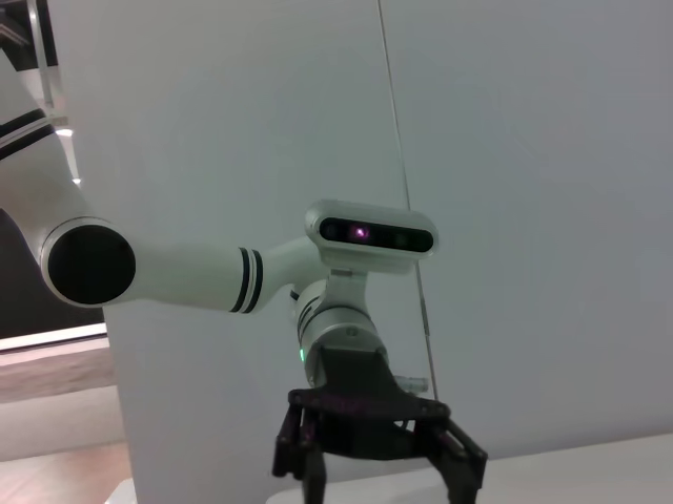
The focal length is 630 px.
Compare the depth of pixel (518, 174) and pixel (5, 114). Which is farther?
Pixel (518, 174).

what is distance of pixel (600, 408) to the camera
81.6 centimeters.

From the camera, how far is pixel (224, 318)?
79.4 centimeters.

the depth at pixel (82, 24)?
78.3 centimeters.

